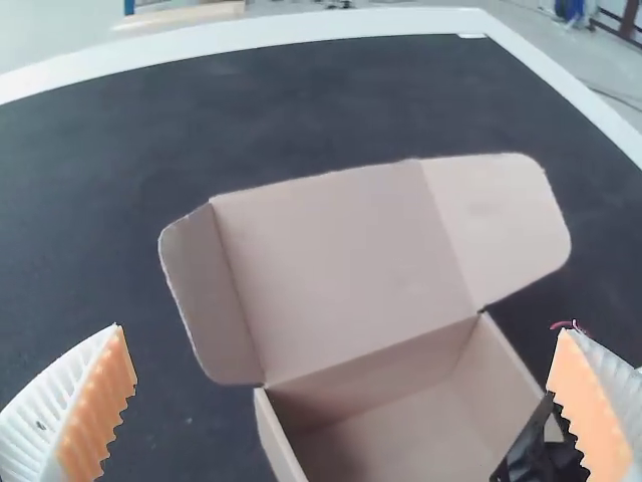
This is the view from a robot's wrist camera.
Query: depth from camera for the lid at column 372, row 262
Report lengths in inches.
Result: 14.8 inches
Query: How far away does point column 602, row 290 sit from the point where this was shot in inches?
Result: 21.4 inches
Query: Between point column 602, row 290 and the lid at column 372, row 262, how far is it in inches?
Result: 12.3 inches
